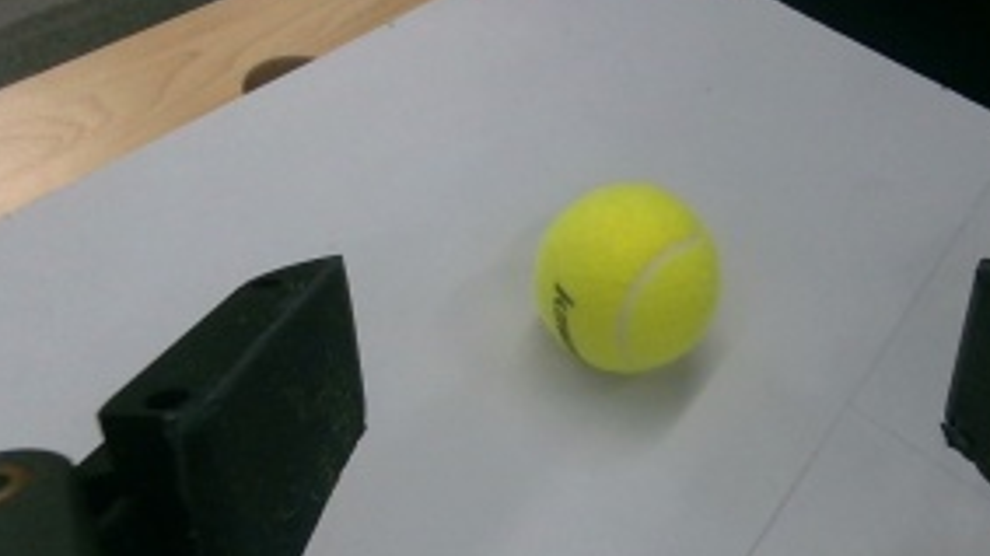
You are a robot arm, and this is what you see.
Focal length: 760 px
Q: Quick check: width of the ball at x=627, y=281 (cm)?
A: Probably around 6.2 centimeters.
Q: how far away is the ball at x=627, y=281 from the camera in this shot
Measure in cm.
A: Roughly 24.5 centimeters.
